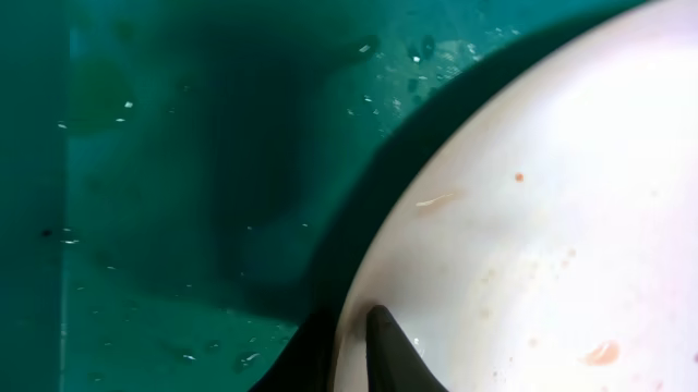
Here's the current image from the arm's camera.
[INFO] hand-cam up/down offset from the gripper's centerline to the tray at [165, 163]: Up 4.3 centimeters.
[INFO] side offset from the jaws to the tray at [165, 163]: Left 4.3 centimeters.
[INFO] forward distance from the fingertips along the tool axis to the tray at [165, 163]: 0.8 centimeters.
[INFO] the white plate at [545, 219] height off gripper centerline, wrist view: Up 2.5 centimeters.
[INFO] the white plate at [545, 219] left-right relation to gripper: Right.
